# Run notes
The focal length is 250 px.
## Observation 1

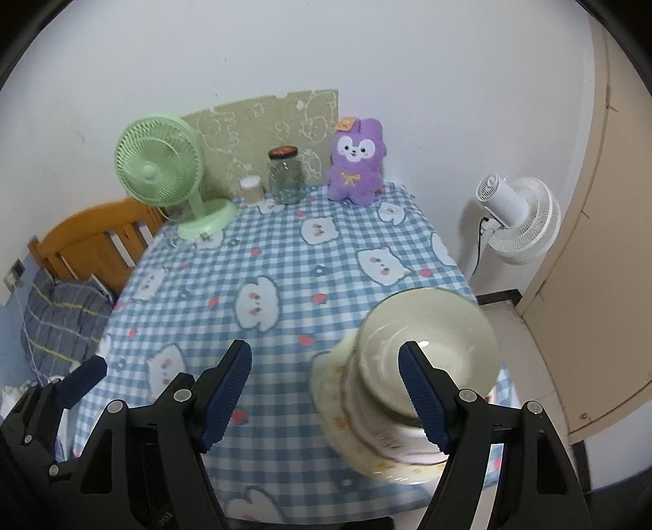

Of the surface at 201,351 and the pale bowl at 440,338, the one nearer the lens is the pale bowl at 440,338.
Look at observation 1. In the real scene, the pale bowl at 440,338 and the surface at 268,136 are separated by 60.0 cm, point to point.
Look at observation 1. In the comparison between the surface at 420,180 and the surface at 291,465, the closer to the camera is the surface at 291,465.
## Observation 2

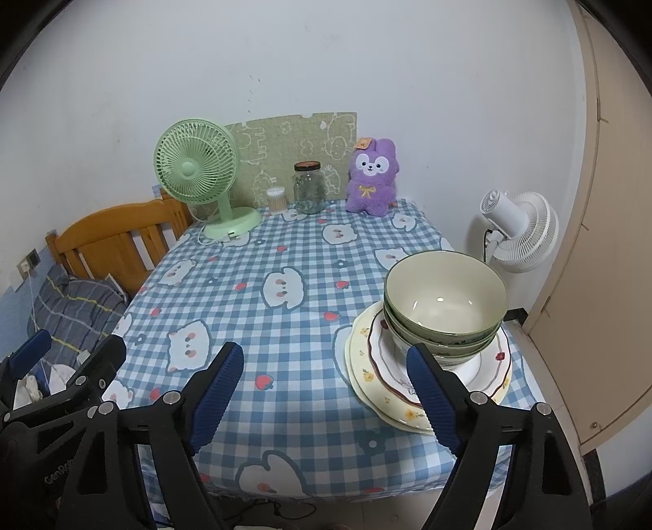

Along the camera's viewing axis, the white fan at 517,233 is 59.5 cm out.
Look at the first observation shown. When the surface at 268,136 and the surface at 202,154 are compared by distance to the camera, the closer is the surface at 202,154.
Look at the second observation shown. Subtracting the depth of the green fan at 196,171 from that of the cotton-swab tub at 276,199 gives 20.6 cm.
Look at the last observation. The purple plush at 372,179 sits 60.7 cm from the camera.
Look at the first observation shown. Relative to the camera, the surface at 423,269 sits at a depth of 42.8 cm.
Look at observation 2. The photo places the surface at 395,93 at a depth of 54.8 cm.
